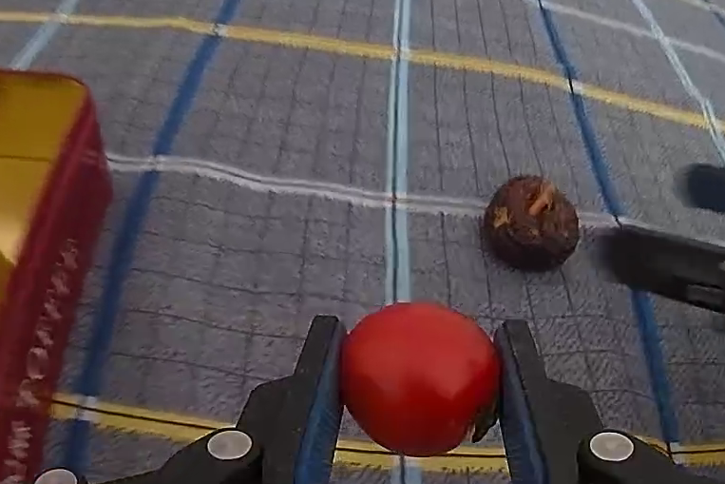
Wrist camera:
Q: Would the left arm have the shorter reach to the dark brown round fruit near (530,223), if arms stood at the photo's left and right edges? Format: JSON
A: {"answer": "no"}
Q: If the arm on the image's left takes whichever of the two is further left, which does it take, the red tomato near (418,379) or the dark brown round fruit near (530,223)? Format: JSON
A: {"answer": "the red tomato"}
